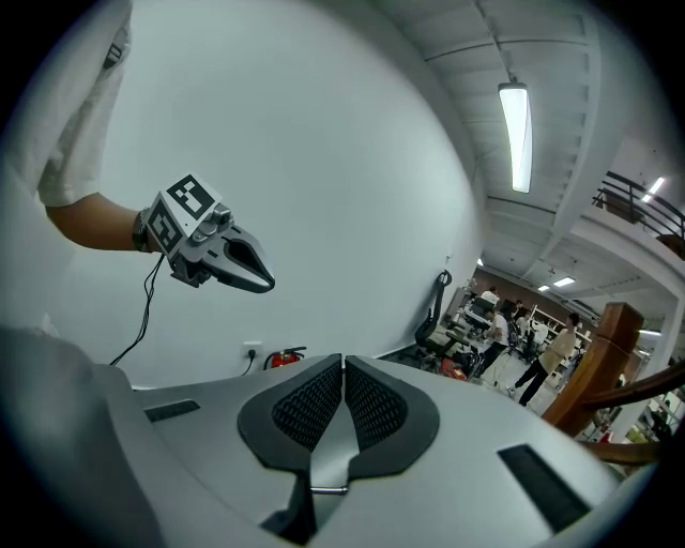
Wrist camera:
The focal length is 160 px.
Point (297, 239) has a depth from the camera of 64.8 centimeters.
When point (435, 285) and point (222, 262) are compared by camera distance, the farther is point (435, 285).
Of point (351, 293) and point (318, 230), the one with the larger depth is point (351, 293).
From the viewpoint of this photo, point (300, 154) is 51.8 centimeters away.
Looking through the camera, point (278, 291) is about 68.5 centimeters away.
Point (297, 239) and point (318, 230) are 10.2 centimeters apart.
